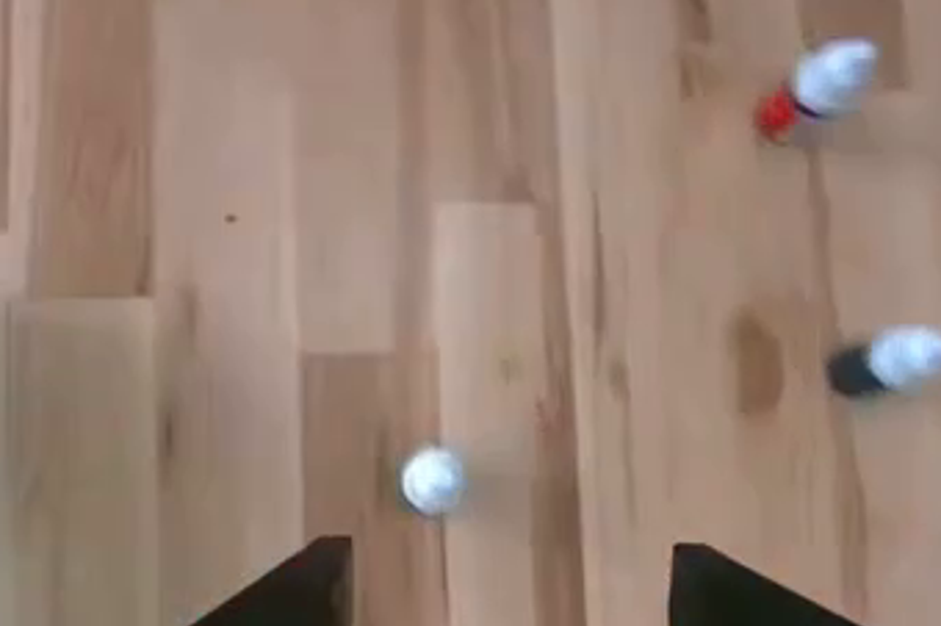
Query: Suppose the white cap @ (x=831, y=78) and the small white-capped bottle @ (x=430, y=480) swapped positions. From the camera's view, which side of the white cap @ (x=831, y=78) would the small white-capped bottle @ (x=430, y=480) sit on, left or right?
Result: right
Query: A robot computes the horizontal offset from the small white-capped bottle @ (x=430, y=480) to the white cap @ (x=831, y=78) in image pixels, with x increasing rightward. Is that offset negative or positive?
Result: positive
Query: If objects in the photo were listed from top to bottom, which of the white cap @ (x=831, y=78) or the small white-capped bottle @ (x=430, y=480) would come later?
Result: the small white-capped bottle
